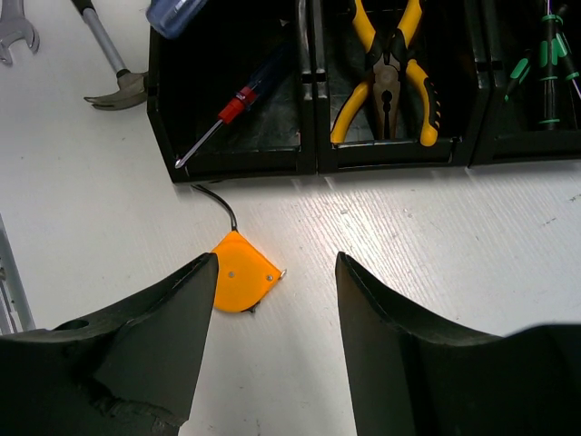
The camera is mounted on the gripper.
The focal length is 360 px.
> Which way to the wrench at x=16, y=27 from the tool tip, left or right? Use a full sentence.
Horizontally, the wrench at x=16, y=27 is offset from the gripper to the left.
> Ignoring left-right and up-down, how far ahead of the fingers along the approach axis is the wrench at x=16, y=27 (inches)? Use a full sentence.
Depth-wise, along the approach, the wrench at x=16, y=27 lies in front of the fingers by 12 in.
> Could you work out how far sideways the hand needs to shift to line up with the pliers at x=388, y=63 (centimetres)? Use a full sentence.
The lateral move that lines the hand up with the pliers at x=388, y=63 is 8 cm right.
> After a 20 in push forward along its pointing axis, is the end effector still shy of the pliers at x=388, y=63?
No
